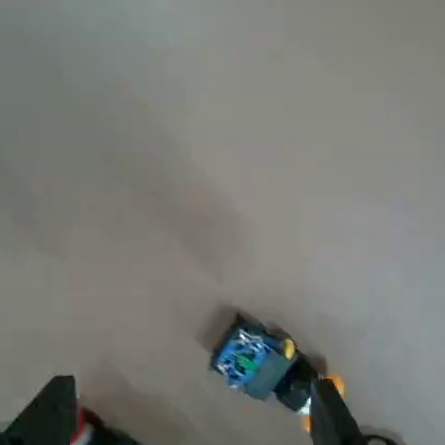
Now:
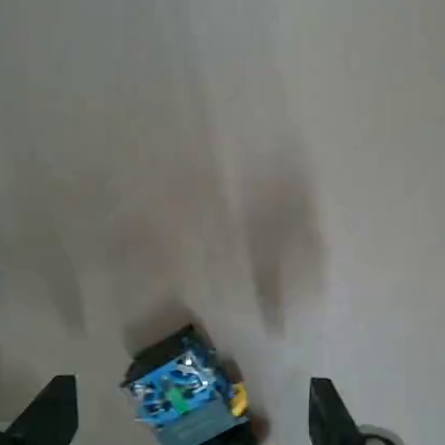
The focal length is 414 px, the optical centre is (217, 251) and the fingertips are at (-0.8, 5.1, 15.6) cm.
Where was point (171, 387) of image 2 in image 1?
[240, 357]
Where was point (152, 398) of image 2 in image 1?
[231, 369]
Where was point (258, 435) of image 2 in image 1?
[318, 369]
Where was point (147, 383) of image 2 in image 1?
[223, 361]
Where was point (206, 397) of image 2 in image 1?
[264, 354]
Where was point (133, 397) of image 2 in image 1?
[220, 374]
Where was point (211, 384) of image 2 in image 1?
[263, 344]
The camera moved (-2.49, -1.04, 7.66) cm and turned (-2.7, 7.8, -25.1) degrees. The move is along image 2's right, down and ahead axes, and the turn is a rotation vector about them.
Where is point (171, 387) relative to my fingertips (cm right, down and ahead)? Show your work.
Same point in image 1: (240, 357)
Lens distortion: small
Corrected for the turn = (240, 357) rotated by (2.7, -7.8, 25.1) degrees = (142, 325)
Disparity in y = 325 - 387 = -62 px
Pixels from centre = 325 - 251 = 74 px
Depth = (focal length * move down - pixels from centre * move ahead) / disparity = (414 * (-1.04) - 74 * 7.66) / (-62) = (-430.56 - 566.84) / (-62) = -997.4 / (-62) = 16.1 cm
Right of the camera = (x - centre x) * depth / focal length = (171 - 217) * 16.1 / 414 = -1.8 cm
Down from the camera = (y - centre y) * depth / focal length = (387 - 251) * 16.1 / 414 = 5.3 cm
From the fingertips = (right, down, depth) - fingertips = (-1.8, 5.3, 16.1) - (-0.8, 5.1, 15.6) = (-1.0, 0.2, 0.5) cm
Between the fingers? yes
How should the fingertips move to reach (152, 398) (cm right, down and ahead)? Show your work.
Same point in image 1: (231, 369)
Lens distortion: small
Corrected for the turn = (231, 369) rotated by (2.7, -7.8, 25.1) degrees = (129, 333)
Disparity in y = 333 - 398 = -65 px
Pixels from centre = 333 - 251 = 82 px
Depth = (focal length * move down - pixels from centre * move ahead) / disparity = (414 * (-1.04) - 82 * 7.66) / (-65) = (-430.56 - 628.12) / (-65) = -1058.68 / (-65) = 16.3 cm
Right of the camera = (x - centre x) * depth / focal length = (152 - 217) * 16.3 / 414 = -2.6 cm
Down from the camera = (y - centre y) * depth / focal length = (398 - 251) * 16.3 / 414 = 5.8 cm
From the fingertips = (right, down, depth) - fingertips = (-2.6, 5.8, 16.3) - (-0.8, 5.1, 15.6) = (-1.8, 0.7, 0.7) cm
Between the fingers? maybe
